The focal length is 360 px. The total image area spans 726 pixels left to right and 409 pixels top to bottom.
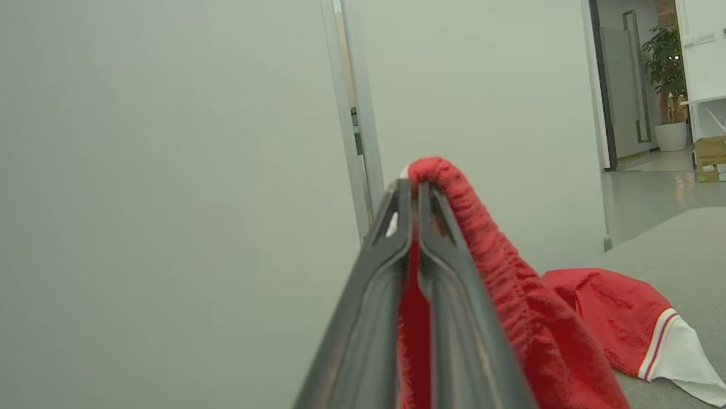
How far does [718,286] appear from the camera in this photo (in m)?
0.552

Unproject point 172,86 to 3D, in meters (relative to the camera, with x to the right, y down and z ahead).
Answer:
(-0.337, -0.210, 0.655)

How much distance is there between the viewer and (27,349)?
1.941ft

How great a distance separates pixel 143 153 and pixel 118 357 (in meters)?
0.342

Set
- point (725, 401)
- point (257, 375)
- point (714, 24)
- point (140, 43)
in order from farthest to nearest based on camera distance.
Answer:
point (714, 24) → point (257, 375) → point (140, 43) → point (725, 401)

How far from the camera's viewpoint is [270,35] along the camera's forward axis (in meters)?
0.727

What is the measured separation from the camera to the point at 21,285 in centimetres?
58.3

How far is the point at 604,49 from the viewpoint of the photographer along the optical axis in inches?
137.20

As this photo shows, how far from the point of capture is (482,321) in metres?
0.061

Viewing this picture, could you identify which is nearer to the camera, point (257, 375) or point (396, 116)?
point (257, 375)

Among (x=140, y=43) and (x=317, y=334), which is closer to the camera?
(x=140, y=43)

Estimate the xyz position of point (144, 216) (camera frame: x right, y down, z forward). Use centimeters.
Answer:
(-36.8, 1.9, 65.1)

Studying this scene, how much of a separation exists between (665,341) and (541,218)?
732 millimetres

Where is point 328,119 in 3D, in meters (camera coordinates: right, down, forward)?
(-0.073, -0.187, 0.794)

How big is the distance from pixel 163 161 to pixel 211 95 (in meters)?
0.145

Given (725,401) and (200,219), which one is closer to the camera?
(725,401)

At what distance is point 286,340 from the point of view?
0.775 meters

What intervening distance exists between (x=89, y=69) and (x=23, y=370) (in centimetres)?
47.4

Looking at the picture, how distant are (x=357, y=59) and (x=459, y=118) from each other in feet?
1.063

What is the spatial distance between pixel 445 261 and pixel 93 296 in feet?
2.379

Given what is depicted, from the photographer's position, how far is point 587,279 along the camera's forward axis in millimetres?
508

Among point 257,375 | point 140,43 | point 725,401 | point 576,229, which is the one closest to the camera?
point 725,401

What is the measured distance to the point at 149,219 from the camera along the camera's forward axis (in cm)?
65.6
